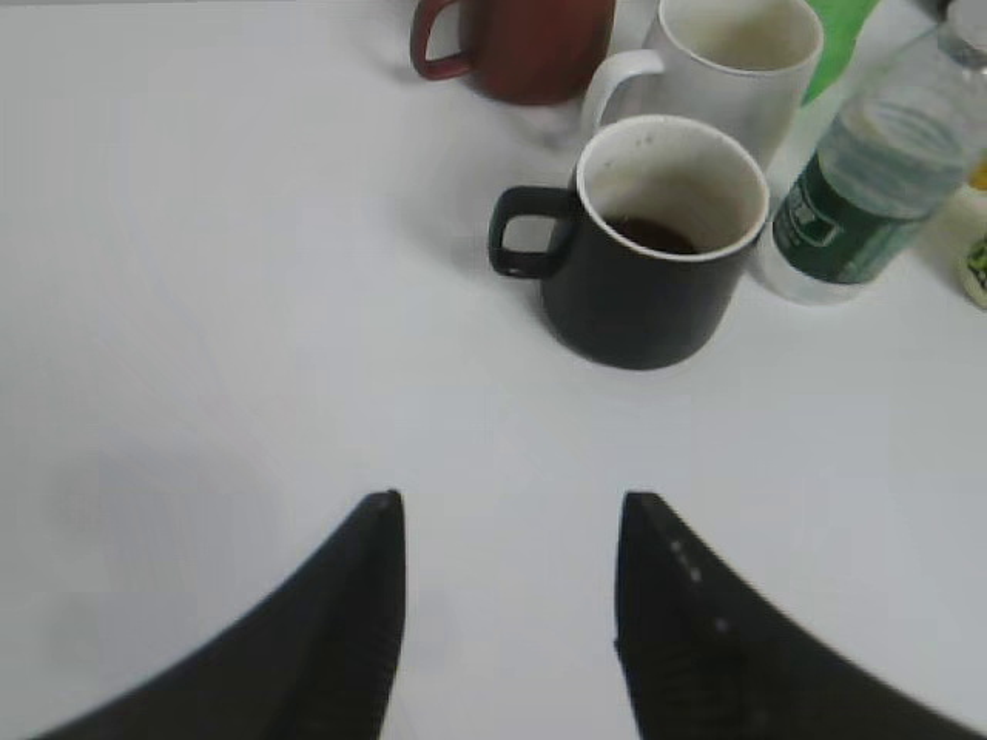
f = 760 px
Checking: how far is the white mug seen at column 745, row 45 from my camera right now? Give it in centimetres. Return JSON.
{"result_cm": 41.2}
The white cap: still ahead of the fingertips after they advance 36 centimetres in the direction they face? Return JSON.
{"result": false}
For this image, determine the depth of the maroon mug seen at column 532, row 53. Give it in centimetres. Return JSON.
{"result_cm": 41.9}
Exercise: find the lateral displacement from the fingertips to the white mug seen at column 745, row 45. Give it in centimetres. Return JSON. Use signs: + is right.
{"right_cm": 13.1}
